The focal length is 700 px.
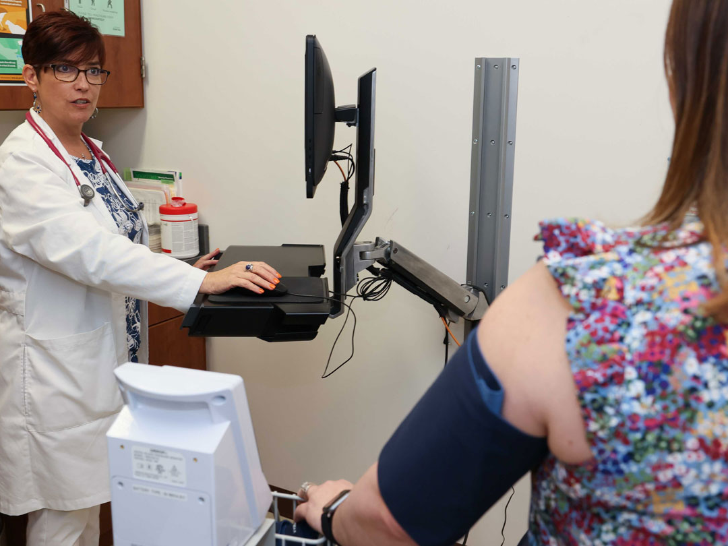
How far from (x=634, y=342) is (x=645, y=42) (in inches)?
54.5

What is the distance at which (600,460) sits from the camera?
22.3 inches

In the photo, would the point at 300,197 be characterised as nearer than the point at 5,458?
No

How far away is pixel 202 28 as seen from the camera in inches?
93.1

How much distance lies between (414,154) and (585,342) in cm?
156

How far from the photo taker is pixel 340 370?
2.38 meters

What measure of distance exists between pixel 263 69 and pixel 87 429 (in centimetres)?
121

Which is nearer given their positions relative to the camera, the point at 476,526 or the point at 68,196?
the point at 68,196

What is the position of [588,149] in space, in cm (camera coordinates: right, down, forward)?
(59, -32, 182)

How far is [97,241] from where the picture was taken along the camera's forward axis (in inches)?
62.9

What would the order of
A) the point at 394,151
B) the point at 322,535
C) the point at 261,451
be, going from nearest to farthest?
the point at 322,535, the point at 394,151, the point at 261,451

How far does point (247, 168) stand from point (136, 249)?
82 centimetres

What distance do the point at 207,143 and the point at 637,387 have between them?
212 centimetres

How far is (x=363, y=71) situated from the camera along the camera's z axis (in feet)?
6.87

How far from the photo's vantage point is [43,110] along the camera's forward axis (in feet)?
5.86

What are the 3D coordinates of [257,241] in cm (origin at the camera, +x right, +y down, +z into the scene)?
(-36, -11, 243)

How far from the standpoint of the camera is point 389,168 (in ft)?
6.93

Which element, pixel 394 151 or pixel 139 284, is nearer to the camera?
pixel 139 284

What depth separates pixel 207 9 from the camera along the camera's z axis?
2339 mm

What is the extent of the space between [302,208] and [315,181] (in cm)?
85

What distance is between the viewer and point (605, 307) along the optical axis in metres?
0.56

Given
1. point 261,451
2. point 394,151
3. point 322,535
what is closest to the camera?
point 322,535

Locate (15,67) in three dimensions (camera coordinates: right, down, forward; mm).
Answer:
(-1047, -617, 2169)
